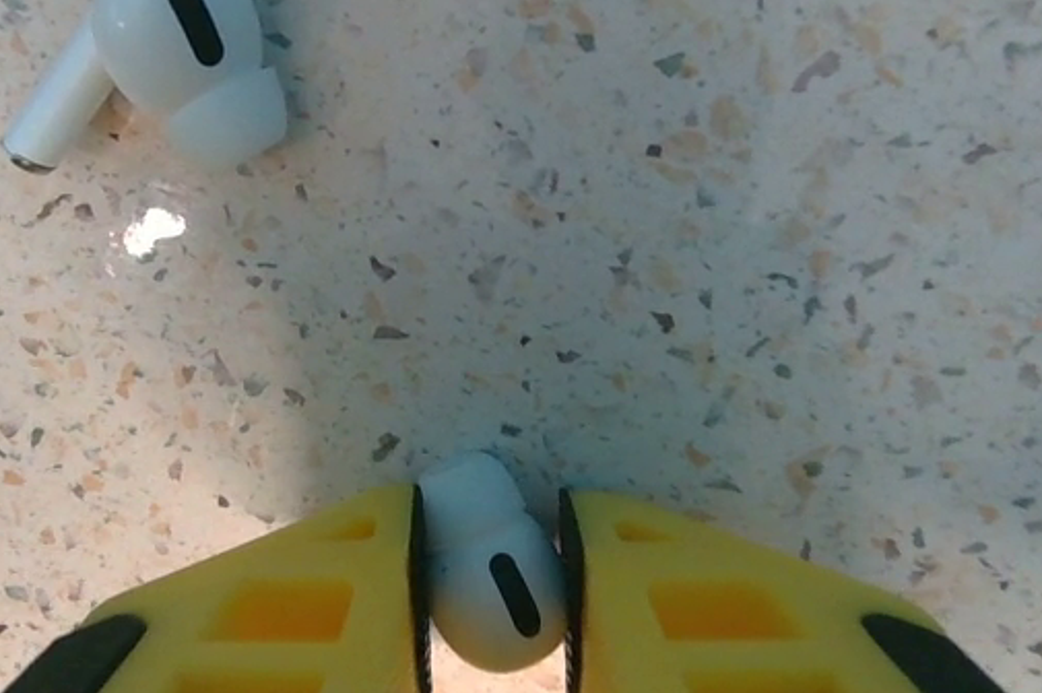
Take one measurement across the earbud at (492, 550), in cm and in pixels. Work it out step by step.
Real size ≈ 2.3 cm
Opposite edges: (484, 454), (503, 671)
Size in the image = √((503 − 484)² + (671 − 454)²) = 218 px
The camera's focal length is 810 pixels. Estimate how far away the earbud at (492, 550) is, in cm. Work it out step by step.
Distance = focal length × real size / size in the image = 810 × 2.3 / 218 = 8.5 cm
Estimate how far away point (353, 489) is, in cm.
9.7
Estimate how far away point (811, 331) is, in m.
0.084
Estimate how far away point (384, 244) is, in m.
0.089
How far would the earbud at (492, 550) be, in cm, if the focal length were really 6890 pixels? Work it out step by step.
Distance = focal length × real size / size in the image = 6890 × 2.3 / 218 = 72.7 cm
